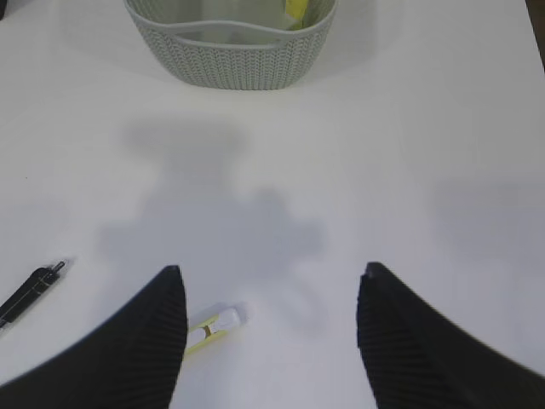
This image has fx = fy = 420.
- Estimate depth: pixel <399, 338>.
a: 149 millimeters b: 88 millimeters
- b
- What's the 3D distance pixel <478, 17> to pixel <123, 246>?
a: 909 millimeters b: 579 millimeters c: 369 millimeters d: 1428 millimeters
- c
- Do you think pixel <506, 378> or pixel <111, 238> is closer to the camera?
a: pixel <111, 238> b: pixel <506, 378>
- b
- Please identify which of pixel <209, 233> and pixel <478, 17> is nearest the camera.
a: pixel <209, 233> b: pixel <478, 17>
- a
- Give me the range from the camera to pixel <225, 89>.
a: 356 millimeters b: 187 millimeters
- a
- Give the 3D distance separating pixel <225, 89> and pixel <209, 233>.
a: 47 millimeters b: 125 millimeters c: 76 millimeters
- b
